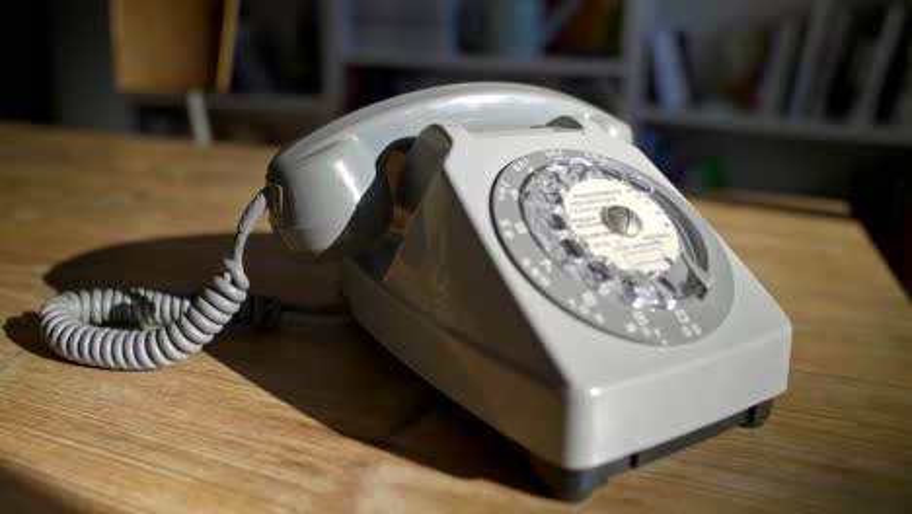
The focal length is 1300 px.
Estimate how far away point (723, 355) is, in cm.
52.4
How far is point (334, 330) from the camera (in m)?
0.65
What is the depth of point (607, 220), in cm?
56.6
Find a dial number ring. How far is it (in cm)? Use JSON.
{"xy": [589, 269], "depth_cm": 53.9}
